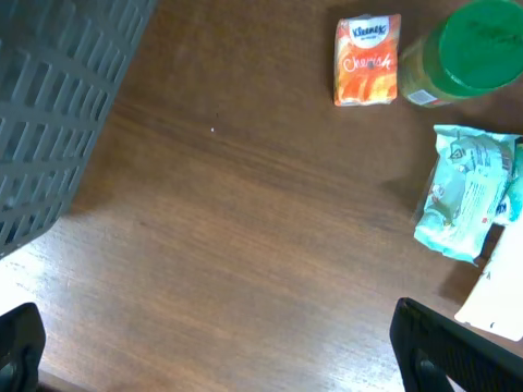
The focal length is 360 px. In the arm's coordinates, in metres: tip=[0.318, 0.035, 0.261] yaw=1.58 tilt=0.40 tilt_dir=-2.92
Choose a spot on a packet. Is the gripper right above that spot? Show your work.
Packet: at (367, 34)
Where the gripper would land: (243, 213)
Gap right in the image ~ 0.111 m
Gap up in the image ~ 0.167 m
Image right, in the arm's axes = (cos(yaw), sin(yaw)) = (cos(1.58), sin(1.58)) = (-0.009, 1.000)
Image up, in the arm's axes = (-sin(yaw), cos(yaw)) = (-1.000, -0.009)
Move = gap right * image right + gap up * image up = 0.111 * (-0.009, 1.000) + 0.167 * (-1.000, -0.009) = (-0.168, 0.109) m
Goal = tip + move = (0.318, 0.035) + (-0.168, 0.109) = (0.150, 0.144) m
Length of the move = sqrt((-0.168)**2 + 0.109**2) = 0.200 m
Lined up (within 0.02 m)? 0.200 >= 0.02, so no
